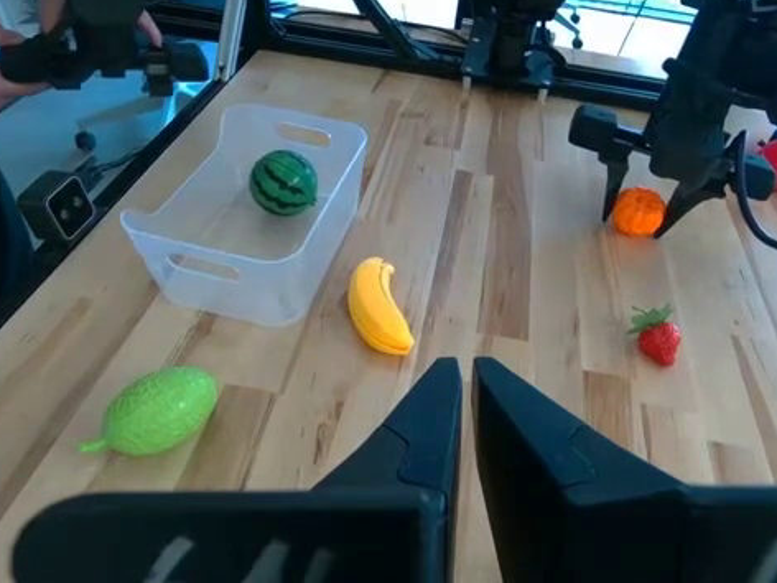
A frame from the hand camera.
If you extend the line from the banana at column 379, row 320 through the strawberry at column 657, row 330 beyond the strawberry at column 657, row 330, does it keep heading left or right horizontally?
right

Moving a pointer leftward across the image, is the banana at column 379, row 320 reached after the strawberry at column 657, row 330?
yes

